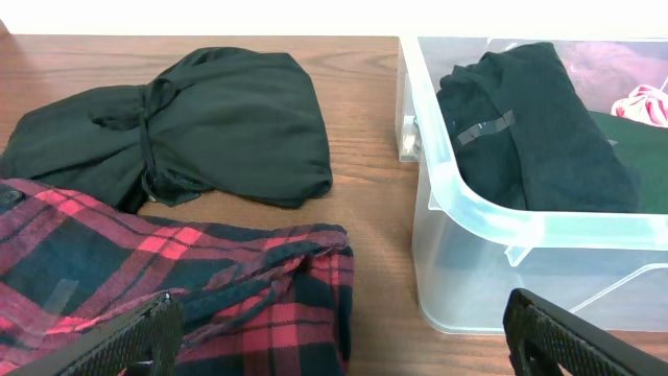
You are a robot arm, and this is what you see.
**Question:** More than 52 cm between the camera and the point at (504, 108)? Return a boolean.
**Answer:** false

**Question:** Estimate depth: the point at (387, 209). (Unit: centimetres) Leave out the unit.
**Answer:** 29.6

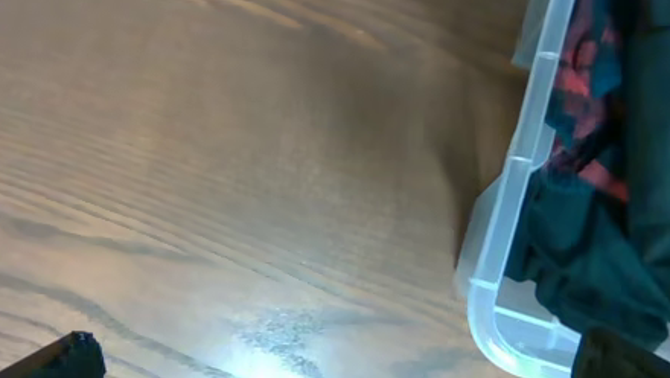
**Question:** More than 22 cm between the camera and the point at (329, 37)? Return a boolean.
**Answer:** true

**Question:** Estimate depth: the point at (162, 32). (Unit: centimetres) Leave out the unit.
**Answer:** 36.6

